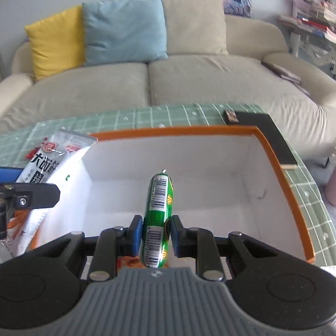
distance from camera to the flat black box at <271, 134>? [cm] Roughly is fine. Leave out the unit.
43
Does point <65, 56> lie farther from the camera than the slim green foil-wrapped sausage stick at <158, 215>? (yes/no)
Yes.
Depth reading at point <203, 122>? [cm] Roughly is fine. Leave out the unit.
48
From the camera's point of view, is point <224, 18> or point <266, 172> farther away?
point <224, 18>
